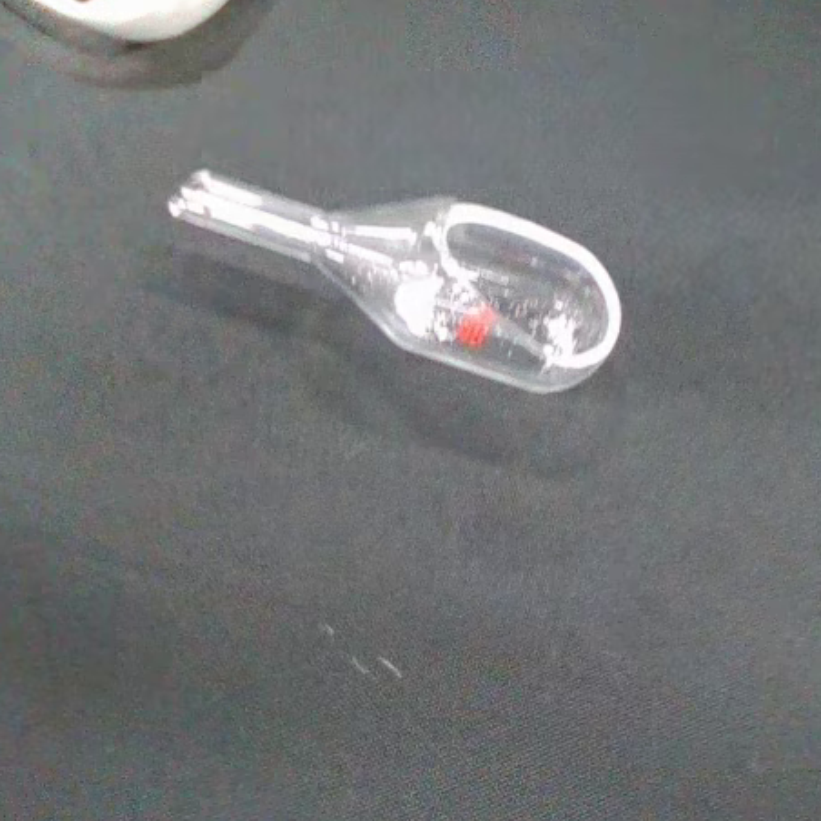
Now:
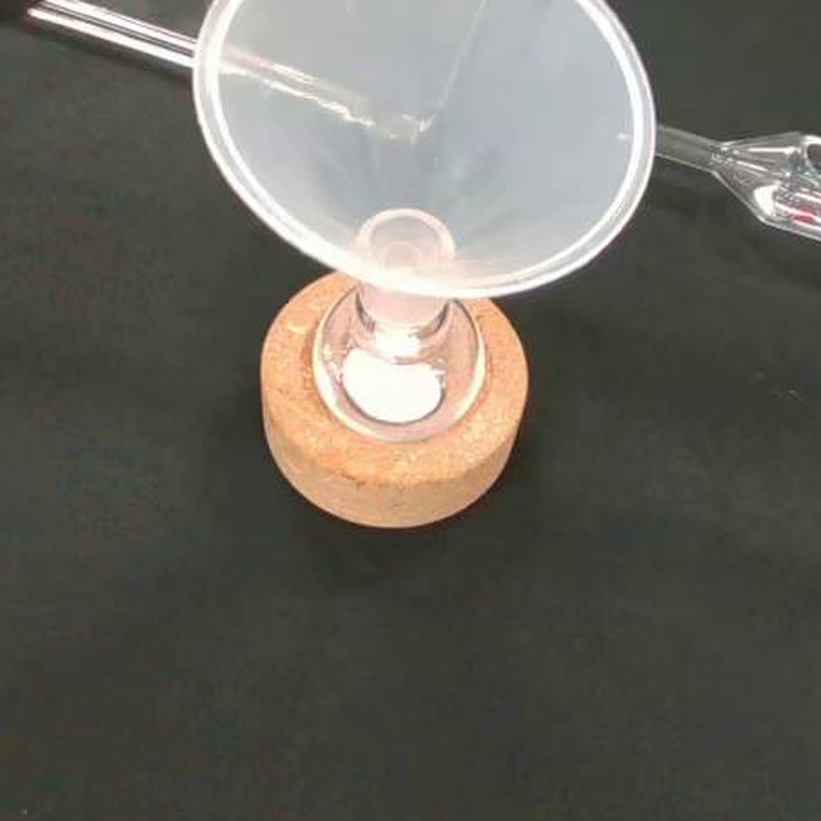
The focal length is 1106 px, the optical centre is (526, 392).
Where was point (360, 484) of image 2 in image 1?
out of view
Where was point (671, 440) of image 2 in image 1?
[121, 767]
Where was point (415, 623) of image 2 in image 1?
out of view
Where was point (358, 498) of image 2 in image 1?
out of view
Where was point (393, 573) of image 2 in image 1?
out of view
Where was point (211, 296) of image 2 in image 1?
out of view
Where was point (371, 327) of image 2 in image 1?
out of view
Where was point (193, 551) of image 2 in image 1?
out of view
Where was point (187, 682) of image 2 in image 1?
out of view
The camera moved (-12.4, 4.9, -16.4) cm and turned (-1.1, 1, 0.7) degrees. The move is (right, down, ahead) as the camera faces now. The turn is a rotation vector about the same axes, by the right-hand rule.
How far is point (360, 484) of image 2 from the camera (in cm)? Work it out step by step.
Match in image 1: out of view, so can't triangulate
Depth by eye ≈ 30.8 cm
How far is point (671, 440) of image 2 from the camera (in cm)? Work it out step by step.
Match in image 1: (121, 767)
Lens distortion: small
Corrected for the turn = (121, 767) rotated by (1.1, -1, -0.7) degrees = (106, 751)
Disparity in x = 106 − 671 = -565 px
Pixels from centre = 106 − 526 = -420 px
Depth = (focal length × move right − pixels from centre × move ahead) ÷ disparity = (1106 × (-12.4) − (-420) × (-16.4)) ÷ (-565) = (-13714.4 − 6888) ÷ (-565) = -20602.4 ÷ (-565) = 36.5 cm
